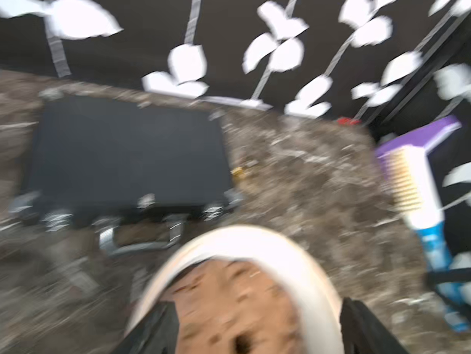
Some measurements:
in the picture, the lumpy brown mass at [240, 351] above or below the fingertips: below
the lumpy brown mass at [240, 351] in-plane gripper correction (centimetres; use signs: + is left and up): [+1.7, -17.5]
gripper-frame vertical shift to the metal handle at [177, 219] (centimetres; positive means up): -17.2
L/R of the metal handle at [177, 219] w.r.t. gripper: left
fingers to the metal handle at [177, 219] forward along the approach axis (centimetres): 27.3
